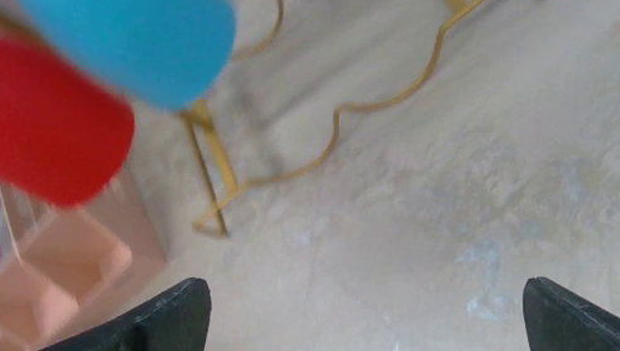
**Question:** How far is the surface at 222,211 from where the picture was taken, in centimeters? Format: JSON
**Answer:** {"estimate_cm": 52.9}

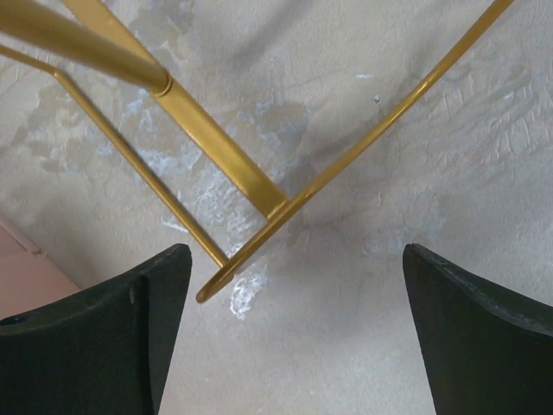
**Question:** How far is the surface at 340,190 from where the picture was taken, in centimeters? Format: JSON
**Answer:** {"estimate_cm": 18.6}

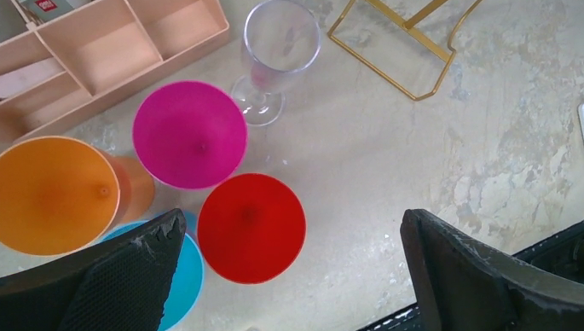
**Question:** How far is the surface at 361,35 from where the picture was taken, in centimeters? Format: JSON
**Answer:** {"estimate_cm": 48.5}

